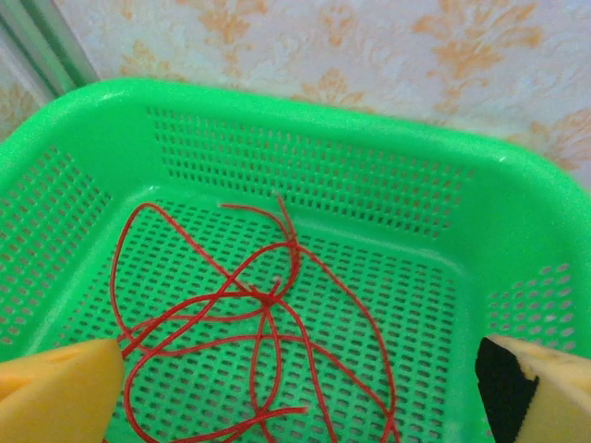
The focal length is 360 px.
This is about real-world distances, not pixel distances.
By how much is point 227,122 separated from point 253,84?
0.108 feet

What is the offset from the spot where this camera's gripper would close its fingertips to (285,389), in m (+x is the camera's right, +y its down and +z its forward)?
(-0.005, 0.076, 0.145)

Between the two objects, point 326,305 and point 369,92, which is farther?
point 326,305

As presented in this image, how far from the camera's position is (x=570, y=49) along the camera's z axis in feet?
0.570

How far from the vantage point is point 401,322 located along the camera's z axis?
0.847ft

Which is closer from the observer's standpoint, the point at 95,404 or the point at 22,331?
the point at 95,404

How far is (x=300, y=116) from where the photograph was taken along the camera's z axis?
9.66 inches

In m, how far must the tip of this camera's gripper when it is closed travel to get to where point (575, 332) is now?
0.157

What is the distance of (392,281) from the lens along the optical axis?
0.902 ft

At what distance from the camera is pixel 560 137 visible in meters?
0.211

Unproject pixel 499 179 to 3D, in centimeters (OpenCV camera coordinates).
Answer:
(12.8, -2.6, 22.1)

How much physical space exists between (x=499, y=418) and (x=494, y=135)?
0.621 feet

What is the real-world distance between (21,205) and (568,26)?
13.24 inches

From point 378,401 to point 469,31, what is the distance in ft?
0.708

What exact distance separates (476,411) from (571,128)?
6.86 inches

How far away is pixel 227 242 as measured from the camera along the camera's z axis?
0.993 ft

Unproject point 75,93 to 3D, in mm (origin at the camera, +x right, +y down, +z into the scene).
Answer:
(-164, -98, 274)

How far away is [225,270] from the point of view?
11.03 inches

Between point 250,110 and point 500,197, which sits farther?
point 250,110

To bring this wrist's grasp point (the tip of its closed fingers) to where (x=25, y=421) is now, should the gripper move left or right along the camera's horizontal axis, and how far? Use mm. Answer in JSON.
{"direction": "left", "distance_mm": 49}

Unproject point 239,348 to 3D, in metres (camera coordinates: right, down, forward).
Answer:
(-0.036, 0.089, 0.256)

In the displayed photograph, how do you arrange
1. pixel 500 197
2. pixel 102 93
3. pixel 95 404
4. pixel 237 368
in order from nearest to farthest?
pixel 95 404 < pixel 500 197 < pixel 237 368 < pixel 102 93

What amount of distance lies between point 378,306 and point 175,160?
0.673ft

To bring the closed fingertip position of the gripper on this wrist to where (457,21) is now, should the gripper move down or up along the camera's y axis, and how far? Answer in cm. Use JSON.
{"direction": "up", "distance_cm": 13.5}

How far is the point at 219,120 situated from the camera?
267 millimetres

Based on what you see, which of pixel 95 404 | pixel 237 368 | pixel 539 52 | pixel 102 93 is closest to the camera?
pixel 95 404

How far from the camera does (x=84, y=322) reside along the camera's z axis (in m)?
0.274
